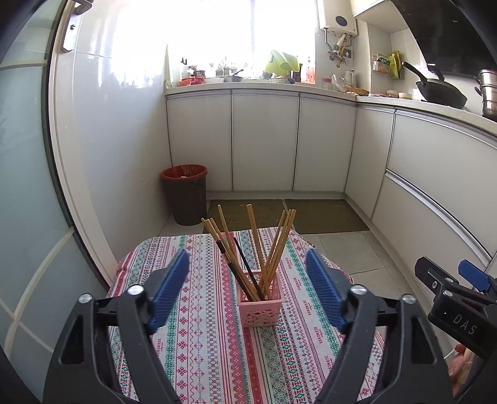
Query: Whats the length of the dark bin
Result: approx. 37.5 cm
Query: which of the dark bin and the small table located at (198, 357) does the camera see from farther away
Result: the dark bin
